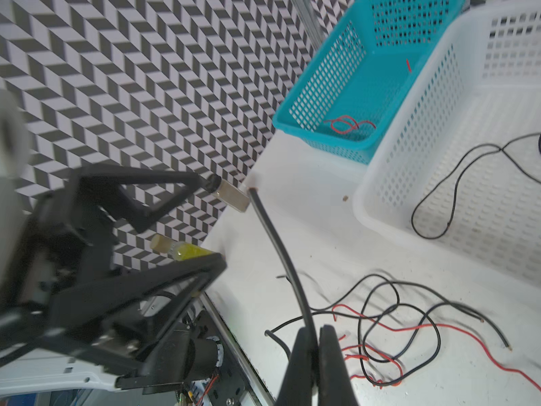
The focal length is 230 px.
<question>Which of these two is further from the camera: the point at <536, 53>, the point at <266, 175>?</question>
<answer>the point at <266, 175></answer>
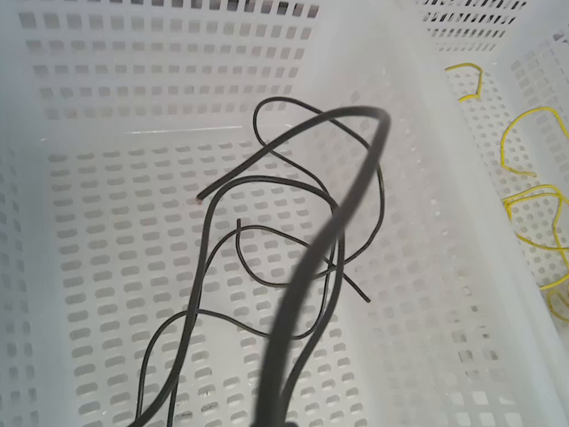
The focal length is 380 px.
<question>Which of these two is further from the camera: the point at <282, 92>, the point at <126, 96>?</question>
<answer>the point at <282, 92></answer>
